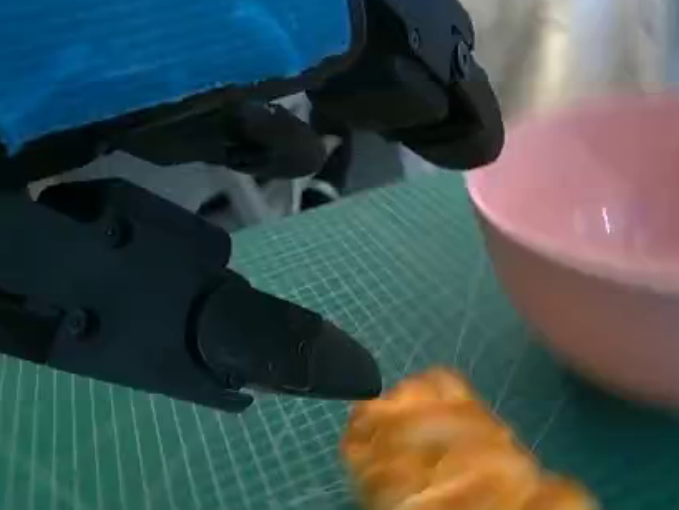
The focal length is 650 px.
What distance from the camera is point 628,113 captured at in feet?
1.12

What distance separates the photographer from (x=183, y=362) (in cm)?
9.3

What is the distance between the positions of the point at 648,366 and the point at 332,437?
0.454ft

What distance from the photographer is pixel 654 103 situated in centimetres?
33.8

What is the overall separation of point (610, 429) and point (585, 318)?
2.81 inches

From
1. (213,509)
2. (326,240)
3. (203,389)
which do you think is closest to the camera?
(203,389)

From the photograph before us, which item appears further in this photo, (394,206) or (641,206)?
(394,206)

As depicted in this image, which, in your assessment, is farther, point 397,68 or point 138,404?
point 138,404

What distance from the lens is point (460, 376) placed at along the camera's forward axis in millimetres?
314

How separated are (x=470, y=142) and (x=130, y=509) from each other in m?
0.22

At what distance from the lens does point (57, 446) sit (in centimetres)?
32.1

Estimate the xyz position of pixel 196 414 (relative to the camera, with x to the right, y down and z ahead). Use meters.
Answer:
(-0.070, 0.078, 0.324)

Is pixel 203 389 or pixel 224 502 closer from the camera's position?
pixel 203 389

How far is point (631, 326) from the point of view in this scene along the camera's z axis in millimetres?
212

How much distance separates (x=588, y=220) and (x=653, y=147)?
5.5 centimetres

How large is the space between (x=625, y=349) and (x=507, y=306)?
5.29 inches

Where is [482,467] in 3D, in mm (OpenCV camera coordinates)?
(46, 68, 208)

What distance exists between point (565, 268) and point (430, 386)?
7.1cm

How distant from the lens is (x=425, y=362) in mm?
327

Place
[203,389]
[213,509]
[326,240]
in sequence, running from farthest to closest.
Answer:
[326,240], [213,509], [203,389]

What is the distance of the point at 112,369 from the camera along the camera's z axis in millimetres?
84

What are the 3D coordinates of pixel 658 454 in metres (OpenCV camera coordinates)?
(0.126, 0.079, 0.253)

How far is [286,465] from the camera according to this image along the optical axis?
284mm
